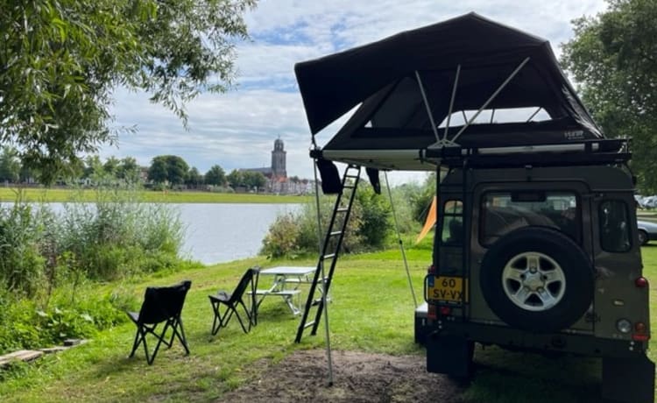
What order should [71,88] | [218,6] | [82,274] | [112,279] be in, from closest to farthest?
[71,88], [218,6], [82,274], [112,279]

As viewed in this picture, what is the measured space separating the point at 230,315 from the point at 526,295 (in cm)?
414

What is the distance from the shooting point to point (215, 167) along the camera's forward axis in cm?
2523

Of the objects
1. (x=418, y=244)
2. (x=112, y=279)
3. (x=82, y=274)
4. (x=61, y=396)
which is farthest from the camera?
(x=418, y=244)

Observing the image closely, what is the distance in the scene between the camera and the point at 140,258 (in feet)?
40.9

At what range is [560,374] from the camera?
4.45 metres

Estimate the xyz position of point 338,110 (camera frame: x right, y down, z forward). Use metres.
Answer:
(0.09, -0.83, 4.54)

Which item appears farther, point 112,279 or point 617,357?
point 112,279

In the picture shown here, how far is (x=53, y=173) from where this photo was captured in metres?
4.87

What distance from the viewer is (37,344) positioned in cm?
543

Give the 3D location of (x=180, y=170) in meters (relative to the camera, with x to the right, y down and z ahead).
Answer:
(-6.01, -1.27, 20.08)

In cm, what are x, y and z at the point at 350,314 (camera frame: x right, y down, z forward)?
(31, 159, 695)

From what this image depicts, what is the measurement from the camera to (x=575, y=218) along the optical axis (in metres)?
3.50

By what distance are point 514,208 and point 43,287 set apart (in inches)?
256

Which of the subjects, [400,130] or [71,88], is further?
[400,130]

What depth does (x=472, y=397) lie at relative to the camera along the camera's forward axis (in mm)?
3904

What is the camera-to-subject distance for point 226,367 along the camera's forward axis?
477cm

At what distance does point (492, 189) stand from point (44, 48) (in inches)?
120

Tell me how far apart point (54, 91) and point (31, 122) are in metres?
0.45

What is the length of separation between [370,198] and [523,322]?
1247cm

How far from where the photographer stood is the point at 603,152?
346 centimetres

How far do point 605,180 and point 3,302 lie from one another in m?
6.32

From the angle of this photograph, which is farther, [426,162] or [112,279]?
[112,279]
